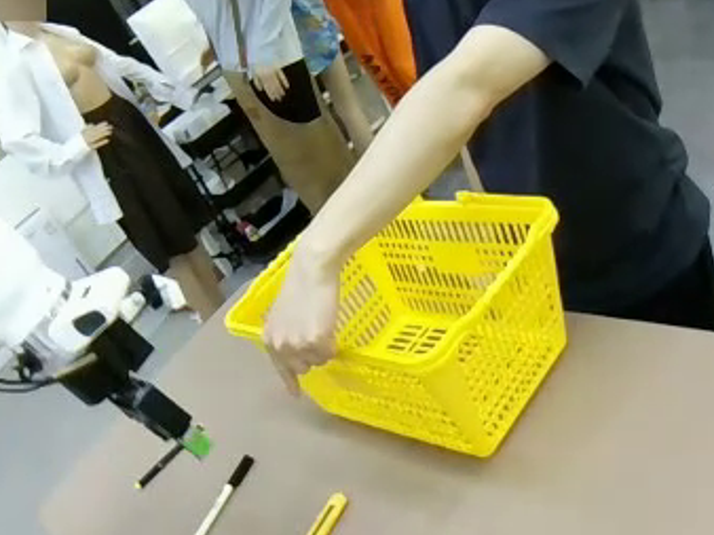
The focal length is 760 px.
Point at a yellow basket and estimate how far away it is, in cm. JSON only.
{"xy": [476, 354], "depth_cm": 74.1}
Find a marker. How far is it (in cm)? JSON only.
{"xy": [246, 464], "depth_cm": 98.2}
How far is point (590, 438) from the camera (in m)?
0.79
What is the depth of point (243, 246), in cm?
341.6
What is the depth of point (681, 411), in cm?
76.9
